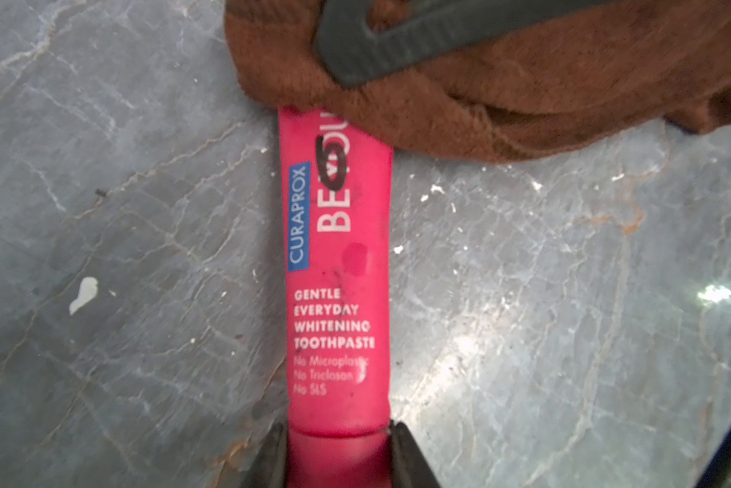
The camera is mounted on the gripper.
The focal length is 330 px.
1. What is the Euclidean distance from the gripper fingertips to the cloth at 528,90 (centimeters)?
The distance separating the cloth at 528,90 from the fingertips is 11.1 cm.
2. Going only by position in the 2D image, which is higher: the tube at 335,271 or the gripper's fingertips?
The tube at 335,271 is higher in the 2D image.
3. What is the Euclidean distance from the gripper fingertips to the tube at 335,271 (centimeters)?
The distance separating the tube at 335,271 from the fingertips is 4.6 cm.
